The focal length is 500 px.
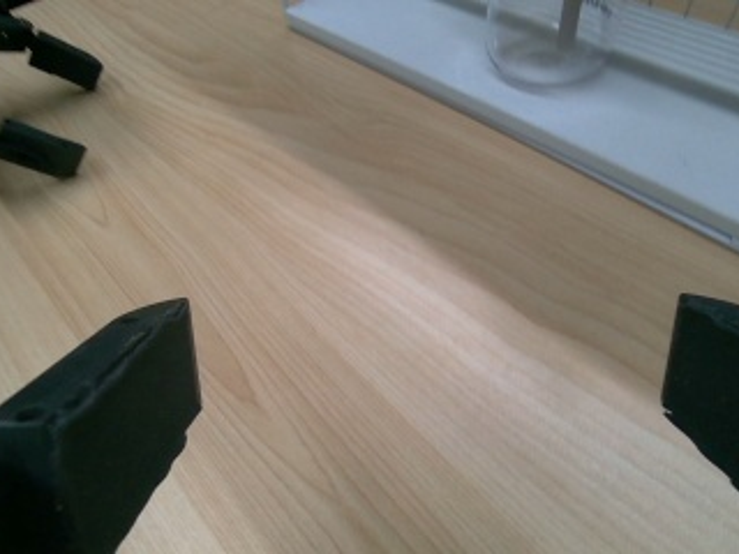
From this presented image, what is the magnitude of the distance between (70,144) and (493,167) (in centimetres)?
24.1

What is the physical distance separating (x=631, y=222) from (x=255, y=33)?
310 millimetres

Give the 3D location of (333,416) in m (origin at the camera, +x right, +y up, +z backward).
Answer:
(-0.014, -0.055, -0.199)

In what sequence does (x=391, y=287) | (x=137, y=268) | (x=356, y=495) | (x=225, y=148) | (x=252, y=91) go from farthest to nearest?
1. (x=252, y=91)
2. (x=225, y=148)
3. (x=137, y=268)
4. (x=391, y=287)
5. (x=356, y=495)

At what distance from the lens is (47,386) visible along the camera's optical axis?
0.063 m

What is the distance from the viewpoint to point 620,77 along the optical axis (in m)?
0.283

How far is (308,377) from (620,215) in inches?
6.64

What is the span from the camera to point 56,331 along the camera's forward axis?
23.8cm

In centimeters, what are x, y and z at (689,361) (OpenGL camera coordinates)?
(5.4, -1.4, -8.3)

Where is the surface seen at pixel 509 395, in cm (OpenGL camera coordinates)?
(5.5, -4.7, -19.5)

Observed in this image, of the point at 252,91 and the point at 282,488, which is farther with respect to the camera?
the point at 252,91

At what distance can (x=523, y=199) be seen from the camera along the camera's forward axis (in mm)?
256

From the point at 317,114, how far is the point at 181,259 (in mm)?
129

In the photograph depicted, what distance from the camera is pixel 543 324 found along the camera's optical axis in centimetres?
21.2

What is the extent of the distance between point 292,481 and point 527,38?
0.793 ft

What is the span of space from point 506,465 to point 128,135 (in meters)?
0.299

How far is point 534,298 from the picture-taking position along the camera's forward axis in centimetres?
22.0

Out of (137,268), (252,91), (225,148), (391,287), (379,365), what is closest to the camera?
(379,365)

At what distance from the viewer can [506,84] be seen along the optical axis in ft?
0.953

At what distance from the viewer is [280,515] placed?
0.179 meters

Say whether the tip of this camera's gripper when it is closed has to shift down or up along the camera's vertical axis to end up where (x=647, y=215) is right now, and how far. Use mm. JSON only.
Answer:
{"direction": "up", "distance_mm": 37}

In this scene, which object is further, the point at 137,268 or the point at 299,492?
the point at 137,268

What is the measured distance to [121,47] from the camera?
399 mm

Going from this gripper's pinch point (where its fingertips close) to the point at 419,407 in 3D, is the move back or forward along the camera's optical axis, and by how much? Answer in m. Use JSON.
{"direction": "forward", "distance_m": 0.085}

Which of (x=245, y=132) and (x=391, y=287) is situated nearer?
(x=391, y=287)

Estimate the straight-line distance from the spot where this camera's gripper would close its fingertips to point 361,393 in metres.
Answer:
0.101

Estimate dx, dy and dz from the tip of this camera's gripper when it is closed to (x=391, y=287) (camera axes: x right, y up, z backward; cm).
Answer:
(-0.3, 0.2, -12.0)
